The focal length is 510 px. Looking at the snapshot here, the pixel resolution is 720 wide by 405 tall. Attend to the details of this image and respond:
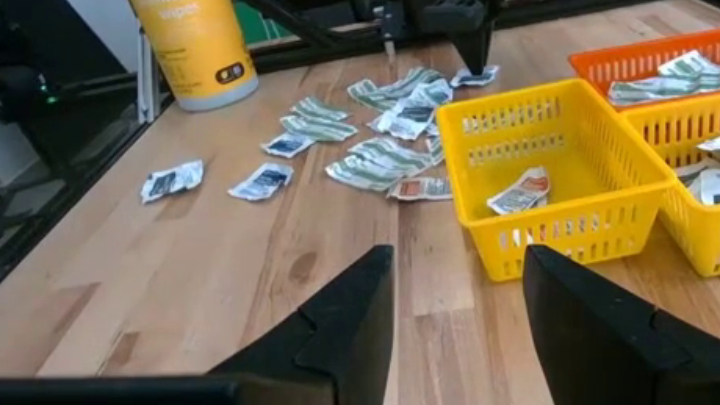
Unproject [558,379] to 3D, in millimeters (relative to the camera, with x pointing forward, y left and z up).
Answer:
(86, -34, -30)

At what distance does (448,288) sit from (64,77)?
78.5 centimetres

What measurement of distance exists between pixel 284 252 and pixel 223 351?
0.085 meters

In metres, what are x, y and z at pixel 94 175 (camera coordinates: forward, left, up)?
(0.560, 0.274, 0.029)

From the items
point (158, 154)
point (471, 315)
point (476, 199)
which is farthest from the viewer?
point (158, 154)

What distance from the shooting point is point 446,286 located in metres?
0.300

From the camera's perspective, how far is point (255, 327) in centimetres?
31.4

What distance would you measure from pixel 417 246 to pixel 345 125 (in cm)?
21.6

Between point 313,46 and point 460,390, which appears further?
point 313,46

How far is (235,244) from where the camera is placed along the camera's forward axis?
391 mm

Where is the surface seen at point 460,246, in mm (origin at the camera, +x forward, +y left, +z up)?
(327, -66, -28)

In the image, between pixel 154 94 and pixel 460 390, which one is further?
pixel 154 94

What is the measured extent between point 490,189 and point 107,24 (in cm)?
280.5

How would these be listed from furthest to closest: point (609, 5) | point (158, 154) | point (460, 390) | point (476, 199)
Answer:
point (609, 5)
point (158, 154)
point (476, 199)
point (460, 390)

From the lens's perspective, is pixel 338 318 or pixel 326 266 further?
pixel 326 266

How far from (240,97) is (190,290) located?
360 millimetres

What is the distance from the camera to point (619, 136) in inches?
11.59

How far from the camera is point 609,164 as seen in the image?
312 mm

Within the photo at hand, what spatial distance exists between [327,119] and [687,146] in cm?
34.3

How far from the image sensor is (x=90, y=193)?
531mm

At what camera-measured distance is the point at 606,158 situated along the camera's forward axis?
0.317 metres

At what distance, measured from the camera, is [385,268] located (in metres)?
0.094

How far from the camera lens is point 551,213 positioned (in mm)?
250
